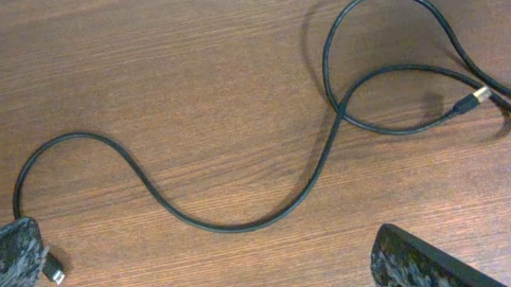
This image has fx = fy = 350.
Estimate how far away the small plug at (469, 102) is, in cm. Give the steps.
Actual span ≈ 4.1 cm
Opposite edges: (454, 112), (490, 90)
Apparent span = √((490 - 454)² + (112 - 90)²) = 42 px
Distance = focal length · actual span / apparent span = 350 · 4.1 / 42 = 34.2 cm
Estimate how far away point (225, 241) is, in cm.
32.1
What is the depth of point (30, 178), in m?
0.369
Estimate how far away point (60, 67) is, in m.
0.427
